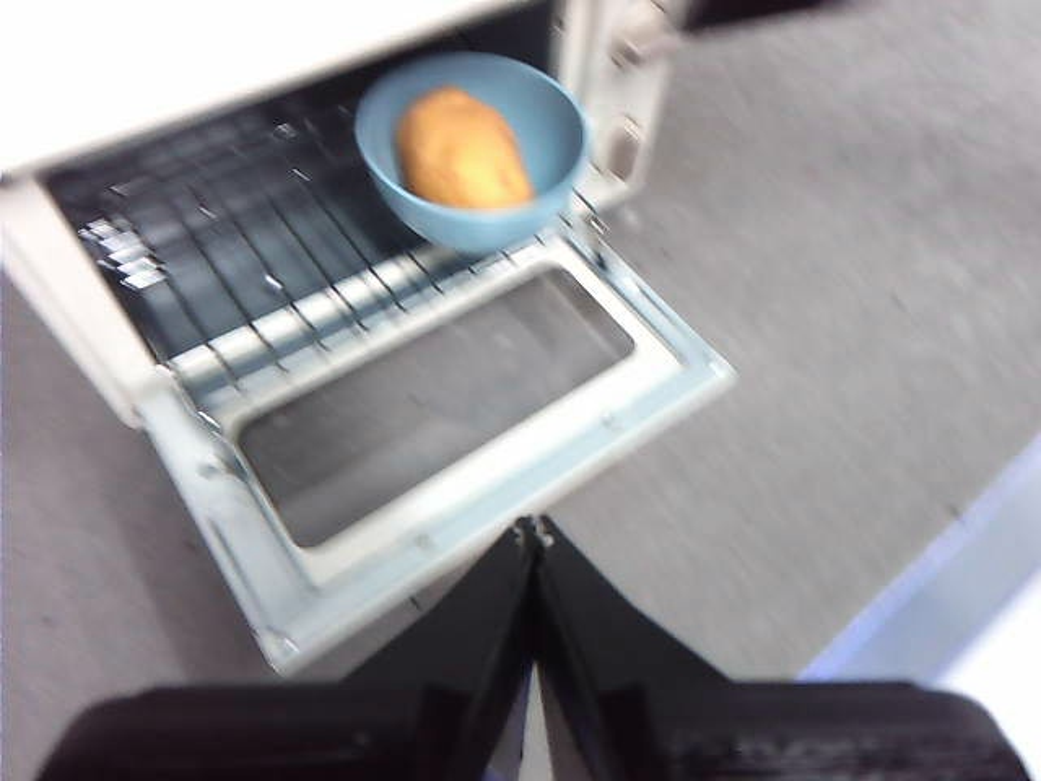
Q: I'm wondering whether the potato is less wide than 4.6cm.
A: No
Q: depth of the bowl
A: 38.4cm
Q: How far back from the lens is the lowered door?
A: 39.0cm
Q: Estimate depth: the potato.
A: 39.0cm
